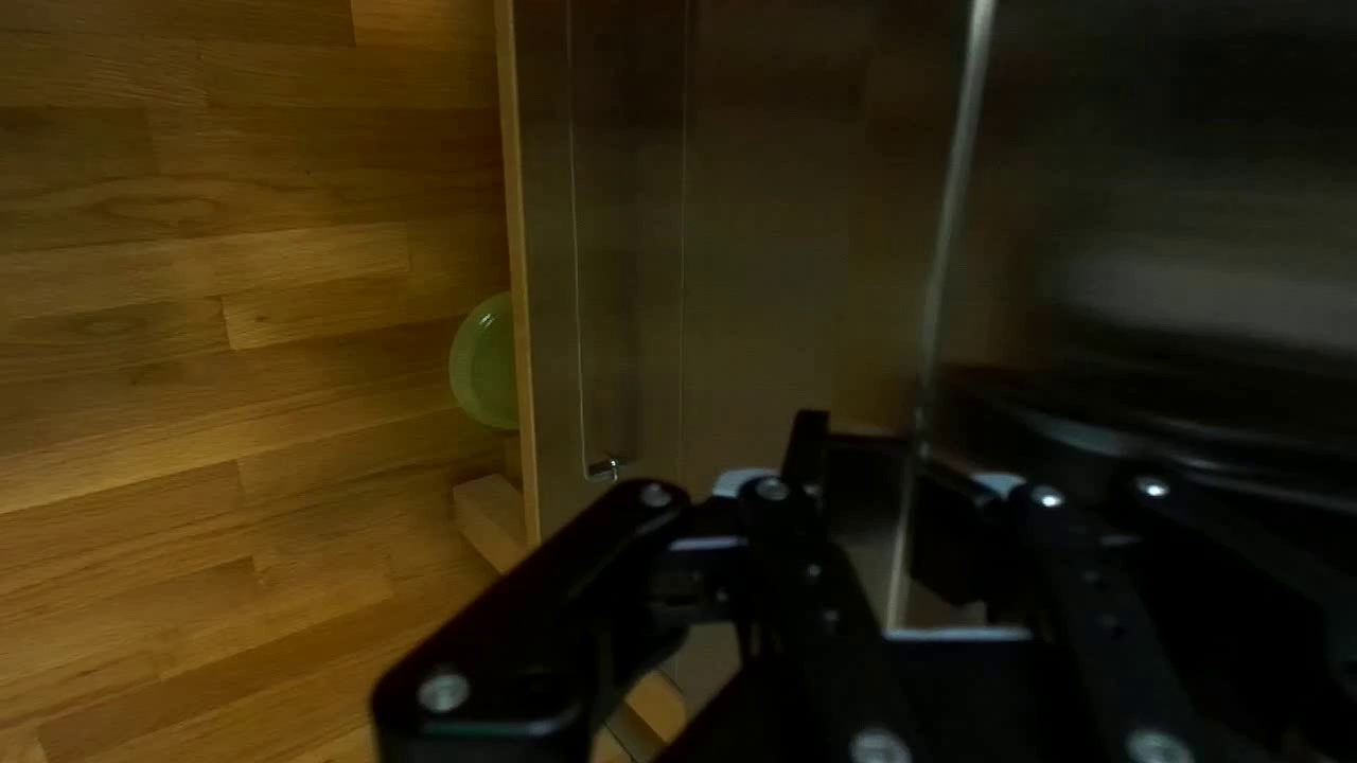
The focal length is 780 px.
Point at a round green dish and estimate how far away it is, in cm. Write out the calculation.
Location: (482, 377)
Edges: (478, 305), (485, 424)
Size in pixels = sqrt((485 - 478)^2 + (424 - 305)^2) = 119 px
Actual size ≈ 14.6 cm
Depth = focal length * actual size / size in pixels = 780 * 14.6 / 119 = 95.7 cm
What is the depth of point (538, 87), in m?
0.58
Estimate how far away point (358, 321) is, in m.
0.83
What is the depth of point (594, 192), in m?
0.55
